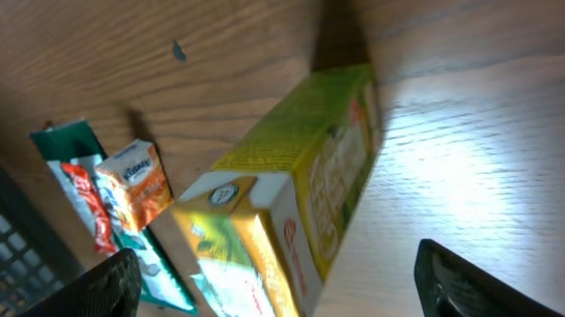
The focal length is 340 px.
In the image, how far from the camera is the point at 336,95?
163 mm

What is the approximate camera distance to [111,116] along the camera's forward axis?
1.066 feet

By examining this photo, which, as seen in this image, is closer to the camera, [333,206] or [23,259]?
[333,206]

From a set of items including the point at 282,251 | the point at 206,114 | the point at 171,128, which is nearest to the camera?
the point at 282,251

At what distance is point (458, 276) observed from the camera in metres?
0.075

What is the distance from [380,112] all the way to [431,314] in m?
0.138

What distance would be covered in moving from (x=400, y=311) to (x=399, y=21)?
9.46 inches

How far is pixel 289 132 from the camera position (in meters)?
0.138

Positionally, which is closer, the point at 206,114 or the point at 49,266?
the point at 206,114

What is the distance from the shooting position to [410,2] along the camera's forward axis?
6.60 inches

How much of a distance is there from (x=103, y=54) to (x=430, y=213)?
290mm

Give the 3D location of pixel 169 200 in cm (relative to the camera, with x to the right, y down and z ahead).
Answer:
(-11.8, 4.4, 34.8)

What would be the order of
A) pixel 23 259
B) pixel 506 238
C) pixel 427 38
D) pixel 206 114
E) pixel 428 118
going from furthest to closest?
pixel 23 259, pixel 206 114, pixel 506 238, pixel 428 118, pixel 427 38

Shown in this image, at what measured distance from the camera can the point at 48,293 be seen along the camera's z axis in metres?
0.547

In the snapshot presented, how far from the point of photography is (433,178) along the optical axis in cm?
21.4

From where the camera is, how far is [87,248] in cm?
54.3

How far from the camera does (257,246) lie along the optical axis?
4.07 inches

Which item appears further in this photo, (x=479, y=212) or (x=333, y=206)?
(x=479, y=212)

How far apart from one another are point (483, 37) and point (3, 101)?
1.670 ft

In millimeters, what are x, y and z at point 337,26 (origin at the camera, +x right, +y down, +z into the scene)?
(31, -75, 189)

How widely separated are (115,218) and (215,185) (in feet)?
1.161

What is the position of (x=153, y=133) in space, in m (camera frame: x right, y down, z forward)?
(-0.120, -0.024, 0.310)

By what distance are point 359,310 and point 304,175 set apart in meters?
0.251
